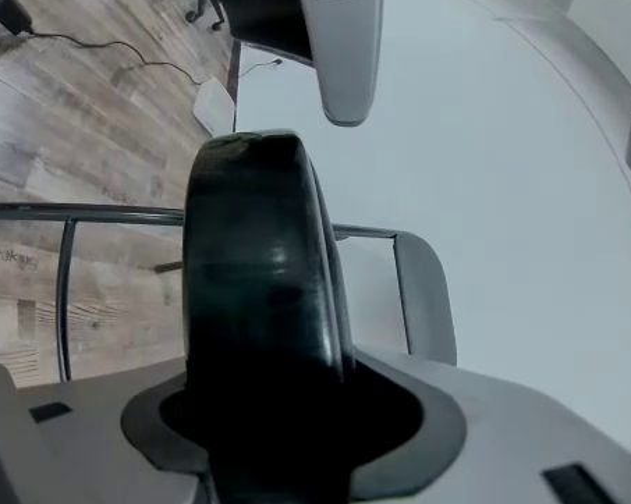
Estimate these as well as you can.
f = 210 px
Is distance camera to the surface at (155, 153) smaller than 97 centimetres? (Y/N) Y.
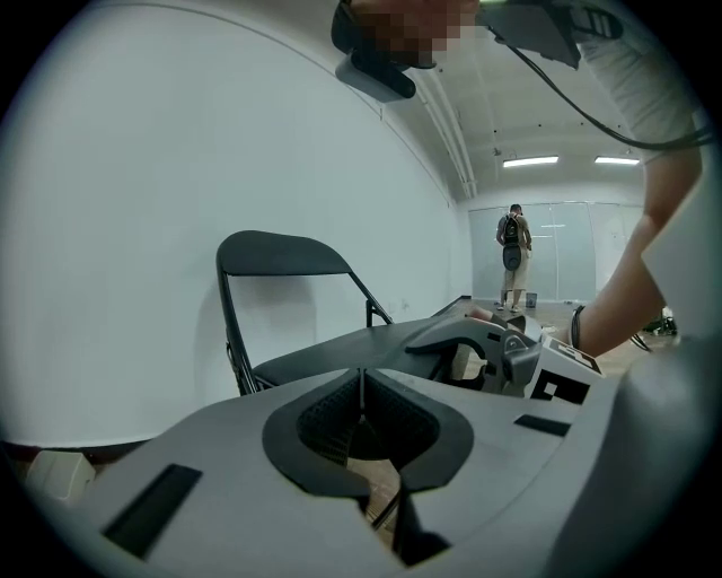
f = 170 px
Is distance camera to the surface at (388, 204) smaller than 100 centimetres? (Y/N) N.
